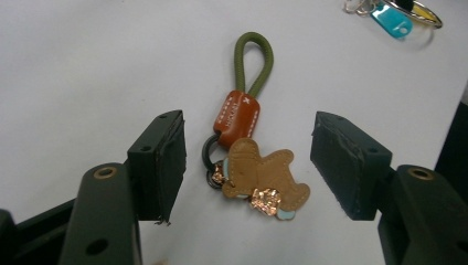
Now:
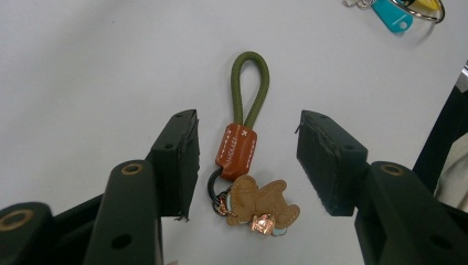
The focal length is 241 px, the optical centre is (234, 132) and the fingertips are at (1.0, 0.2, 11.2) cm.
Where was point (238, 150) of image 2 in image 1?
[239, 116]
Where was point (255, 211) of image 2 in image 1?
[257, 183]
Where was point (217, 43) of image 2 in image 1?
[222, 26]
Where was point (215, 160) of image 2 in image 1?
[213, 126]
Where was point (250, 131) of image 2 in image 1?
[252, 100]
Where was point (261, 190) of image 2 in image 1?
[264, 158]
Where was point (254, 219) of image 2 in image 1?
[255, 193]
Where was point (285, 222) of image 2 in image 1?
[292, 203]
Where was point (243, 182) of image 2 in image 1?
[243, 145]
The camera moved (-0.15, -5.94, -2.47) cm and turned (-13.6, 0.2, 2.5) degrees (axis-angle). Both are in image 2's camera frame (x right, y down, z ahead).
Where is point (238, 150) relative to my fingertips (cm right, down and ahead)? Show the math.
Match in image 1: (239, 116)
Lens distortion: small
Corrected for the turn = (239, 116) rotated by (13.6, -0.2, -2.5) degrees = (236, 56)
Shift in y = 56 − 150 = -94 px
Pixels from centre = 56 − 132 = -76 px
Depth = (focal length × move down − pixels from centre × move ahead) / shift = (241 × (-5.94) − (-76) × (-2.47)) / (-94) = (-1431.54 − 187.72) / (-94) = -1619.26 / (-94) = 17.2 cm
Right of the camera = (x − centre x) × depth / focal length = (238 − 234) × 17.2 / 241 = 0.3 cm
Down from the camera = (y − centre y) × depth / focal length = (150 − 132) × 17.2 / 241 = 1.3 cm
Offset = (right, down, depth) − fingertips = (0.3, 1.3, 17.2) − (1.0, 0.2, 11.2) = (-0.7, 1.1, 6.0) cm
Between the fingers? no
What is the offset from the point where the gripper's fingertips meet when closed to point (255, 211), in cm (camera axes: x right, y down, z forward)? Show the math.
Match in image 1: (257, 183)
Lens distortion: small
Corrected for the turn = (257, 183) rotated by (13.6, -0.2, -2.5) degrees = (257, 124)
Shift in y = 124 − 211 = -87 px
Pixels from centre = 124 − 132 = -8 px
Depth = (focal length × move down − pixels from centre × move ahead) / shift = (241 × (-5.94) − (-8) × (-2.47)) / (-87) = (-1431.54 − 19.76) / (-87) = -1451.3 / (-87) = 16.7 cm
Right of the camera = (x − centre x) × depth / focal length = (255 − 234) × 16.7 / 241 = 1.5 cm
Down from the camera = (y − centre y) × depth / focal length = (211 − 132) × 16.7 / 241 = 5.5 cm
Offset = (right, down, depth) − fingertips = (1.5, 5.5, 16.7) − (1.0, 0.2, 11.2) = (0.5, 5.3, 5.5) cm
Between the fingers? no
